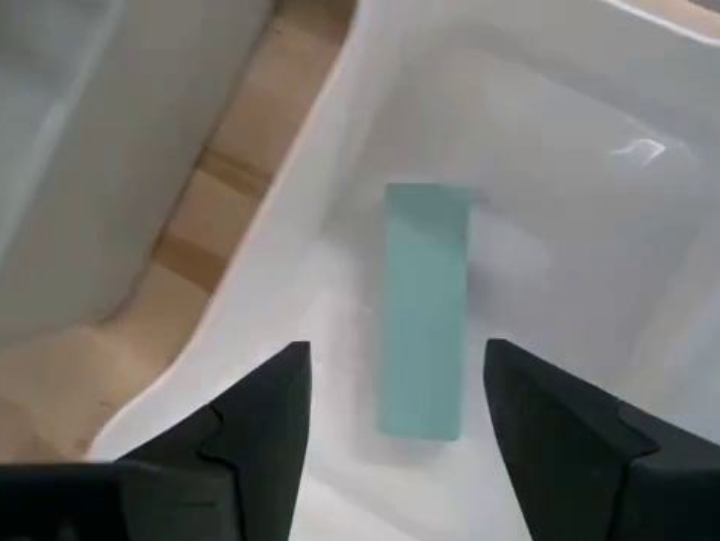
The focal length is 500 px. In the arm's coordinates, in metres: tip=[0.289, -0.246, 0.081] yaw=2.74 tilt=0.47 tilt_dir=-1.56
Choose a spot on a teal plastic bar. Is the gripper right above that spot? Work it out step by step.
Teal plastic bar: at (426, 310)
Where the gripper would land: (425, 340)
Error right in the image ≈ 0.001 m
Error up in the image ≈ 0.011 m
Image right, in the arm's axes = (cos(yaw), sin(yaw)) = (cos(2.74), sin(2.74)) = (-0.920, 0.391)
Image up, in the arm's axes = (-sin(yaw), cos(yaw)) = (-0.391, -0.920)
Move = error right · image right + error up · image up = 0.001 · (-0.920, 0.391) + 0.011 · (-0.391, -0.920) = (-0.005, -0.010) m
Target = tip + move = (0.289, -0.246) + (-0.005, -0.010) = (0.284, -0.256) m
Distance to move = √((-0.005)² + (-0.010)²) = 0.011 m
Lined up (within 0.02 m)? 0.011 < 0.02, so yes
